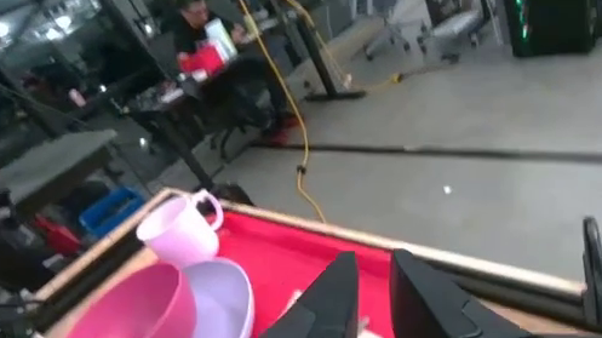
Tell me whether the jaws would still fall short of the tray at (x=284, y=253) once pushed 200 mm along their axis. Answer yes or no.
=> yes
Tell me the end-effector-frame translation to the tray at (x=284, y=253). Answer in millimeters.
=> Using the gripper's own axes, the move from the fingertips to the tray at (x=284, y=253) is 75 mm left, 198 mm down and 371 mm forward.
